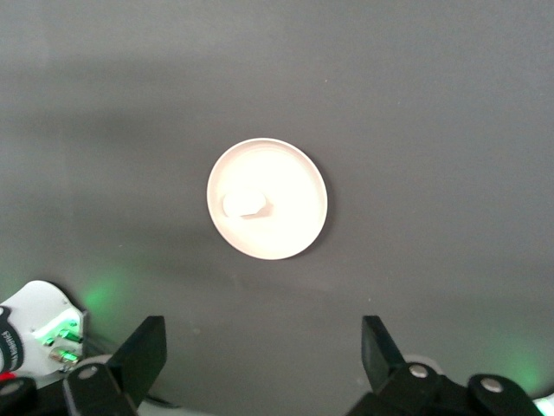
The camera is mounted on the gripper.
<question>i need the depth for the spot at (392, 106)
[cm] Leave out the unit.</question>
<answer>47.5</answer>
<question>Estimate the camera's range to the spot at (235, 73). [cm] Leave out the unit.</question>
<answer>51.3</answer>
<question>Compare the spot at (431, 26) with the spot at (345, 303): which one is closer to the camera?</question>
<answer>spot at (431, 26)</answer>
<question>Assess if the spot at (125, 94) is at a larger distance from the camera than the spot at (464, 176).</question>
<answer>Yep.</answer>
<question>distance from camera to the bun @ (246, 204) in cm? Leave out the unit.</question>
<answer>52.1</answer>
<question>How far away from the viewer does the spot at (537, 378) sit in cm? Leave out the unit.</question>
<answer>53.2</answer>
